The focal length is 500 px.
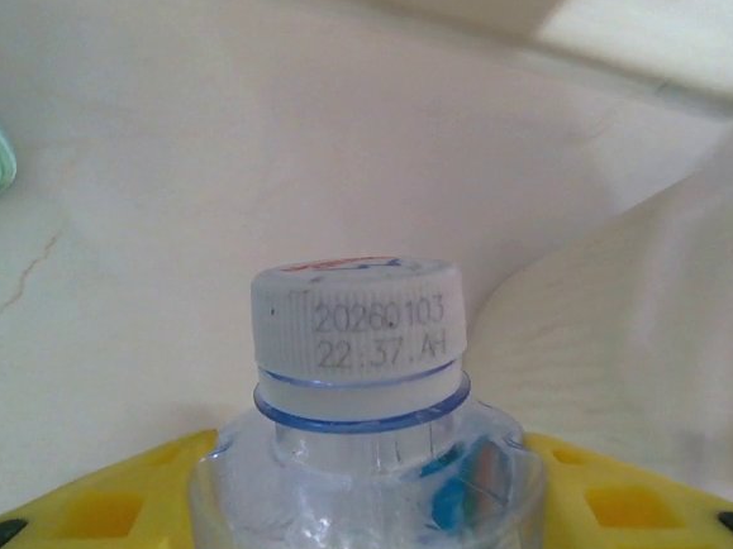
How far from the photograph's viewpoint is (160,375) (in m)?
0.308

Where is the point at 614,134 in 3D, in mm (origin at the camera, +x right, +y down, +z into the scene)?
(236, -133, 474)

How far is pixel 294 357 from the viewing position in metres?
0.077

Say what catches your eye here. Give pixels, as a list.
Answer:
- clear bottle (358, 318)

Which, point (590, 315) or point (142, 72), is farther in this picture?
point (142, 72)

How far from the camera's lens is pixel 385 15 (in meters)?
0.430

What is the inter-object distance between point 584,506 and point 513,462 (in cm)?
1.4

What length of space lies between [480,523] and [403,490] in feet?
0.041

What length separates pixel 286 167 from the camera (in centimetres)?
36.7

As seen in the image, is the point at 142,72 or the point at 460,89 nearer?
the point at 142,72

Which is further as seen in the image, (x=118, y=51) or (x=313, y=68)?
(x=313, y=68)

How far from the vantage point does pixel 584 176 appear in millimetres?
450

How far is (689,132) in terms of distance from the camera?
50.7 centimetres

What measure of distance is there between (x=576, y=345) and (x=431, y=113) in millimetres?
242

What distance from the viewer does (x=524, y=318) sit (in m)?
0.316

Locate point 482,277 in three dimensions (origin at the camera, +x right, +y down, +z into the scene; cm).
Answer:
(9.2, 0.3, 39.2)

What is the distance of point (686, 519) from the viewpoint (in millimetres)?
62

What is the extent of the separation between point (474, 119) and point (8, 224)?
353 mm
